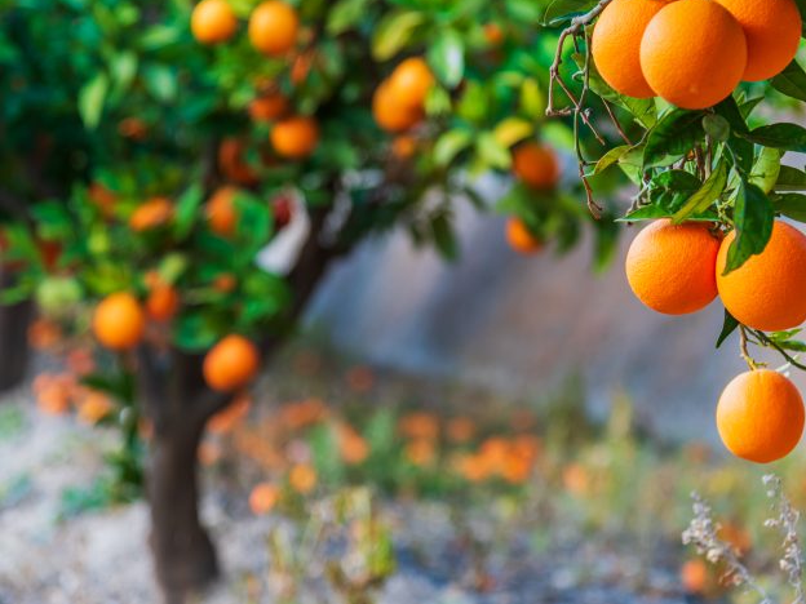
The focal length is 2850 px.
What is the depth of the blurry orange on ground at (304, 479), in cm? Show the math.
Opposite edges: (303, 462), (303, 493)
True span ~ 6.2 cm
Apparent span = 493 - 462 = 31 px
Depth = focal length * true span / apparent span = 2850 * 6.2 / 31 = 570.0 cm
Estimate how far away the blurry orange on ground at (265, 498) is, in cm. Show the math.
Opposite edges: (264, 482), (264, 514)
True span ~ 5.6 cm
Apparent span = 514 - 482 = 32 px
Depth = focal length * true span / apparent span = 2850 * 5.6 / 32 = 498.7 cm
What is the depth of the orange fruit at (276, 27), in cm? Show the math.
Opposite edges: (273, 0), (273, 56)
True span ~ 7.4 cm
Apparent span = 56 - 0 = 56 px
Depth = focal length * true span / apparent span = 2850 * 7.4 / 56 = 376.6 cm
